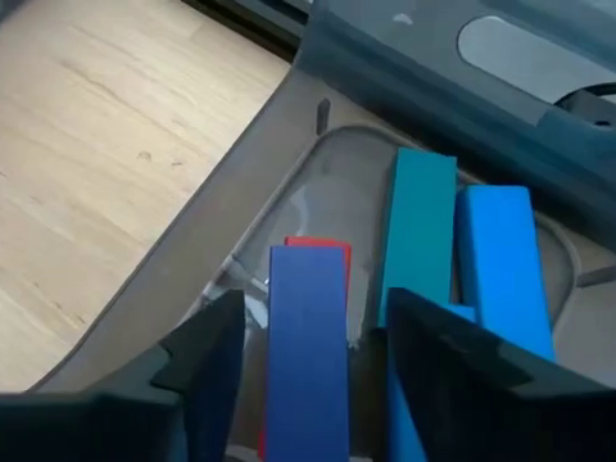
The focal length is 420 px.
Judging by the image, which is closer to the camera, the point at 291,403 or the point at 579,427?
the point at 579,427

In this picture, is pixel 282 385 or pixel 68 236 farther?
pixel 68 236

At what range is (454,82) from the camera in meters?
0.151

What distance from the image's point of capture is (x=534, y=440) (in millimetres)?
55

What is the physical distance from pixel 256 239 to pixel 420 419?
3.98 inches

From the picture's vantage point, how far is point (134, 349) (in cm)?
15.4

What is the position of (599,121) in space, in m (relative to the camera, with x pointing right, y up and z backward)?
(0.091, 0.034, -0.136)

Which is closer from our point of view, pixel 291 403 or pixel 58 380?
pixel 291 403

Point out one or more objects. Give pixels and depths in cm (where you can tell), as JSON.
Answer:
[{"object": "light blue bar", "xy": [494, 262], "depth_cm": 15.6}, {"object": "dark blue bar", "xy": [308, 347], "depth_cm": 11.8}, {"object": "teal bar", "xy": [417, 231], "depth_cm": 15.7}, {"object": "red block", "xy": [315, 241]}]

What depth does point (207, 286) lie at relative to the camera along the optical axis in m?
0.164

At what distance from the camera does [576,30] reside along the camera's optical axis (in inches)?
4.68

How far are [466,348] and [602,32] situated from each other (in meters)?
0.099

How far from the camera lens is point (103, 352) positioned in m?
0.153

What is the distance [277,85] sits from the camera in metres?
0.195

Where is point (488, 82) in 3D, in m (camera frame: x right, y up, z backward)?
(0.060, 0.049, -0.143)

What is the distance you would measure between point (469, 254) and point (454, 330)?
85mm

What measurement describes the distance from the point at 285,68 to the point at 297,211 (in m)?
0.073

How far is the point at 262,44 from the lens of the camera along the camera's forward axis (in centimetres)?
20.2
